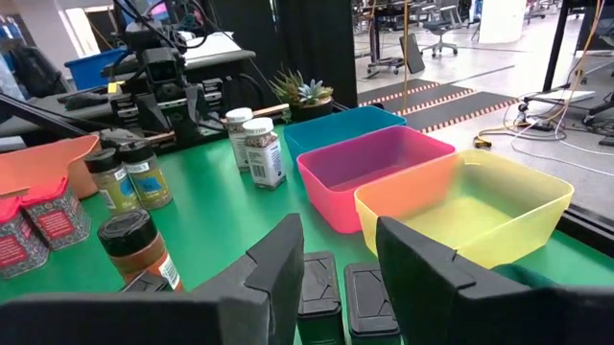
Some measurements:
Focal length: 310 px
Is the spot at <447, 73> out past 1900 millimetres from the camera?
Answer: Yes.
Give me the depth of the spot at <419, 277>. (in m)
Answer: Roughly 0.072 metres.
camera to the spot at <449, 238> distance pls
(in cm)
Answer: Roughly 35.2 centimetres.
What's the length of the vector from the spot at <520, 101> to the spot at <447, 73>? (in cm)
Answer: Roughly 142.0 centimetres.
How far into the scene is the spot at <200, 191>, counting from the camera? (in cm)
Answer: Roughly 53.7 centimetres.
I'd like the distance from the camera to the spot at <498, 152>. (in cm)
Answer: Roughly 234.0 centimetres.
